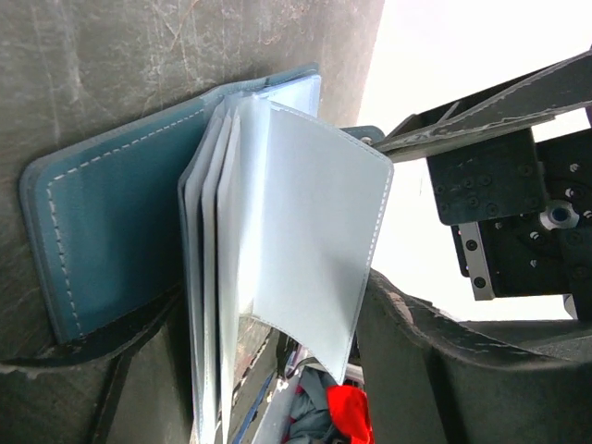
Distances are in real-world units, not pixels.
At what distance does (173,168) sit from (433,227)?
0.698 m

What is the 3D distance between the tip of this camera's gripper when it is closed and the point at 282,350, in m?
0.274

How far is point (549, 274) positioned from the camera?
197 millimetres

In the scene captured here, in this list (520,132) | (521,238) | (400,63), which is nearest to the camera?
(520,132)

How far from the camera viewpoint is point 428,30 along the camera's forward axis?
663mm

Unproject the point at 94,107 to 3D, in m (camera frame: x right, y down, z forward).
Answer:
(-0.039, -0.022, 0.077)

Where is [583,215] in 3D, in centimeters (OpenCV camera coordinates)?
(13.2, -0.3, 18.7)

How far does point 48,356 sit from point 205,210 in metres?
0.039

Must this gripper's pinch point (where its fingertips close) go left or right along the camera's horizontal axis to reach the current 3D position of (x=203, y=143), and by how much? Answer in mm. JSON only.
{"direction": "left", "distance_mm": 17}

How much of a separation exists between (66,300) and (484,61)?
0.734 m

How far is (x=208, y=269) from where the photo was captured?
8.9 centimetres

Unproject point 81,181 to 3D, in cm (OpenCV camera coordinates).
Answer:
(-4.0, -0.8, 7.4)

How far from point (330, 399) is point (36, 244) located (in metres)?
0.819

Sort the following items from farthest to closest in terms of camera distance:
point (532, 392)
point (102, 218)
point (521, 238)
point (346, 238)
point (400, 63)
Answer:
point (400, 63) > point (521, 238) > point (346, 238) > point (102, 218) > point (532, 392)

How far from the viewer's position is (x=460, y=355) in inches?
2.67

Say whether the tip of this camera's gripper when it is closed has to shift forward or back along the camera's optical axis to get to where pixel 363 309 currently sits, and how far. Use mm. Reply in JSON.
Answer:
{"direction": "back", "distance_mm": 23}

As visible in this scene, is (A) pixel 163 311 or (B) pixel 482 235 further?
(B) pixel 482 235

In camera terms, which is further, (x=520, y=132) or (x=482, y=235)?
(x=482, y=235)

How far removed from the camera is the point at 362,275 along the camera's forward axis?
0.407 ft

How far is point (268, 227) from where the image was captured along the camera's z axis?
5.70 inches

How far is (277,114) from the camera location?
0.417 feet

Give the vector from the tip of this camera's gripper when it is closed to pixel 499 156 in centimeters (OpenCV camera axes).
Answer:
(10.2, -5.0, 4.0)

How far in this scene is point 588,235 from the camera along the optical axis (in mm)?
175

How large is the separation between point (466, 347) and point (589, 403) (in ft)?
0.119

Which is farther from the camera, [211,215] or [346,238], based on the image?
[346,238]

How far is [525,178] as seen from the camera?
18.4cm

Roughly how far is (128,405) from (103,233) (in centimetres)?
3.5
